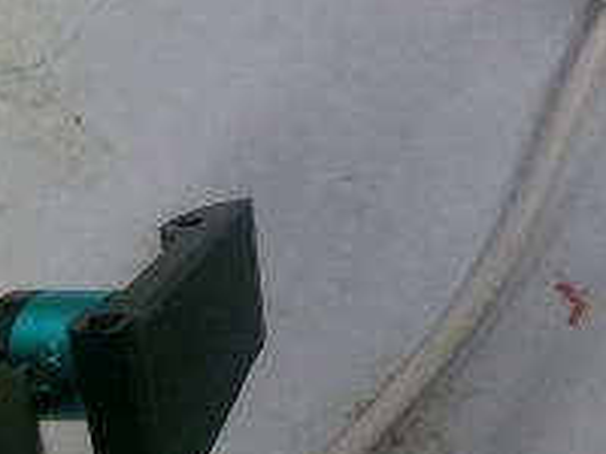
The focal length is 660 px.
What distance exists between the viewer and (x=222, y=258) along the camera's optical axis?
10.1 cm

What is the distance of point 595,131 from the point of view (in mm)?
160

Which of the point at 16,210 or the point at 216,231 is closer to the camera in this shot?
the point at 216,231

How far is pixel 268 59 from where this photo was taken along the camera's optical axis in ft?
0.60

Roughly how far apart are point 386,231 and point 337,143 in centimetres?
2.7

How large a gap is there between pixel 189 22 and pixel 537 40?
95mm

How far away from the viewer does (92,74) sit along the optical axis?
195 millimetres

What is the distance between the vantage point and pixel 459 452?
0.16 m

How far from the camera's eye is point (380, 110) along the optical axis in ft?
0.57

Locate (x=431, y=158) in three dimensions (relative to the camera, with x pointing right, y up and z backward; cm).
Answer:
(3.4, 1.8, -16.9)

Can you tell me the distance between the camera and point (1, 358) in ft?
0.29

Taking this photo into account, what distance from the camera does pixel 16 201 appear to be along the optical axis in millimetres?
195

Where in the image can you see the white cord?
[507, 246]

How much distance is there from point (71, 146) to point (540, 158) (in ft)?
0.41

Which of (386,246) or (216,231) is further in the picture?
(386,246)

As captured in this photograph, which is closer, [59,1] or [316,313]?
[316,313]

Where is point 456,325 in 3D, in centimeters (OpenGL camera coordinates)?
(3.8, -2.5, -16.1)

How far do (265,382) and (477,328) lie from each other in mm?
56
